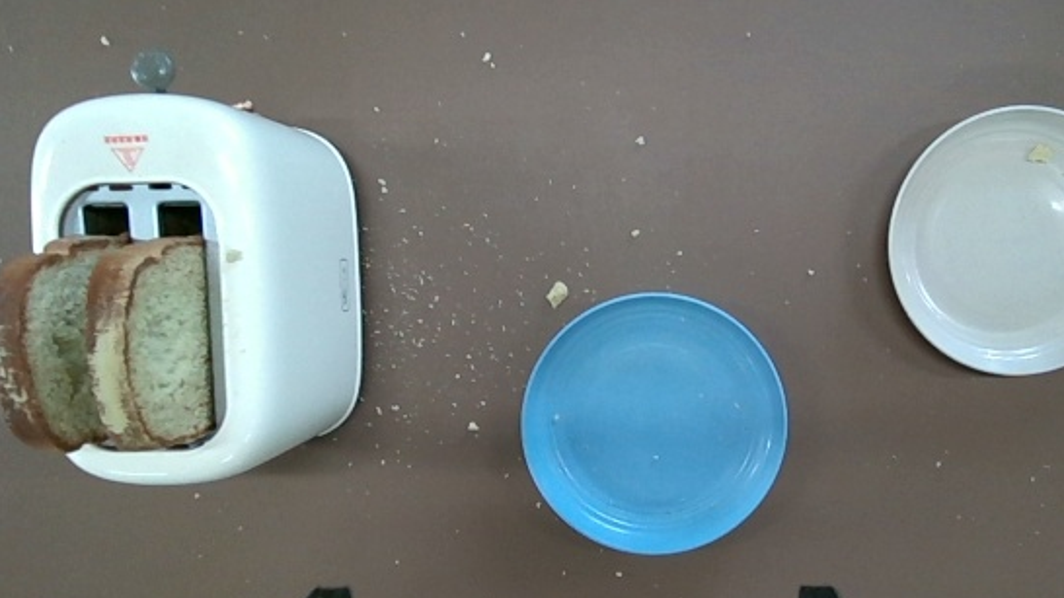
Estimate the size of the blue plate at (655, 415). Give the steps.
Actual span ≈ 19.8 cm
Edges: (523, 424), (786, 424)
Apparent span = 786 − 523 = 263 px
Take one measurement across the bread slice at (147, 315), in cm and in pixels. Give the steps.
Actual span ≈ 10.3 cm
Edges: (143, 241), (155, 447)
Apparent span = √((155 − 143)² + (447 − 241)²) = 206 px
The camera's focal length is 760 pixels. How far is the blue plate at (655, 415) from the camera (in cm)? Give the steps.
Distance = focal length × actual span ÷ apparent span = 760 × 19.8 ÷ 263 = 57.2 cm
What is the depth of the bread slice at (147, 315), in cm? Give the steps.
Distance = focal length × actual span ÷ apparent span = 760 × 10.3 ÷ 206 = 38.0 cm
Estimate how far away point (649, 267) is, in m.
0.579
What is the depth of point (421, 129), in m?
0.571
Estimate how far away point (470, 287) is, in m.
0.580
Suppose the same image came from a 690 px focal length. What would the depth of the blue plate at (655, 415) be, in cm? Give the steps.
Distance = focal length × actual span ÷ apparent span = 690 × 19.8 ÷ 263 = 51.9 cm
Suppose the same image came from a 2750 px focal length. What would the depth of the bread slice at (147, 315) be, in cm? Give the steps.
Distance = focal length × actual span ÷ apparent span = 2750 × 10.3 ÷ 206 = 137.5 cm
